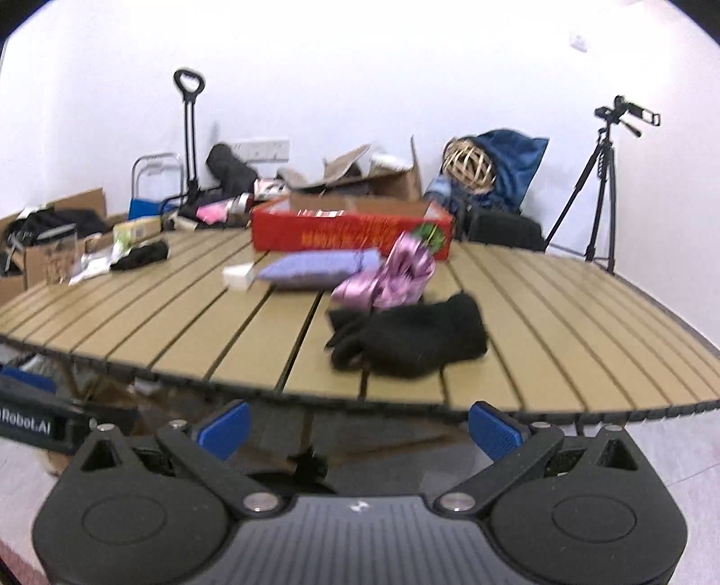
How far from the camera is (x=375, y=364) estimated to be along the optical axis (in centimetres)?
26.4

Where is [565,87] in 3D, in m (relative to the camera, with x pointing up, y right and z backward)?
(0.993, 0.852, -0.934)

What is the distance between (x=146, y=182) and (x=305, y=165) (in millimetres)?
774

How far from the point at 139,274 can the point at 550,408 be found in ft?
1.875

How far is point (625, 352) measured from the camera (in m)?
0.297

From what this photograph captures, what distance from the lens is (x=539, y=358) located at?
0.284m

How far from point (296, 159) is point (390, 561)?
1.348m

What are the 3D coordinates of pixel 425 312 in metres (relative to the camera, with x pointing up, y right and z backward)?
(0.009, 0.048, -0.250)

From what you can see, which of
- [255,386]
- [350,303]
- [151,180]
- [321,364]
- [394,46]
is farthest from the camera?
[151,180]

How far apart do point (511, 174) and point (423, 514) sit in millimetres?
1139

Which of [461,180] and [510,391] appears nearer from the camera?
[510,391]

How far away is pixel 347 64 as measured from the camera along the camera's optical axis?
991mm

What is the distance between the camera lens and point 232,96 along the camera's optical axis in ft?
3.456

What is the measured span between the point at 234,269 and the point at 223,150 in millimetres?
987

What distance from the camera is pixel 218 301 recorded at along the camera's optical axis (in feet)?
1.194

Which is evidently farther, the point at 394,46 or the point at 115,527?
the point at 394,46

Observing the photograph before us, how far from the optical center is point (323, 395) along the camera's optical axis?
9.03 inches

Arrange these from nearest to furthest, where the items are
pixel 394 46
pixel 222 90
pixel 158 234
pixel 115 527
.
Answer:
pixel 115 527 → pixel 158 234 → pixel 394 46 → pixel 222 90

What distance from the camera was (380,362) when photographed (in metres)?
0.240

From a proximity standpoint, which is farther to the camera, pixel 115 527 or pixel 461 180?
pixel 461 180

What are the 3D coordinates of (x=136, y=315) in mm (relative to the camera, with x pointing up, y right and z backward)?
(11, -262, -325)

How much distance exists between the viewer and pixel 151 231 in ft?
2.283

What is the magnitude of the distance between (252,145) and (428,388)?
128.2 cm
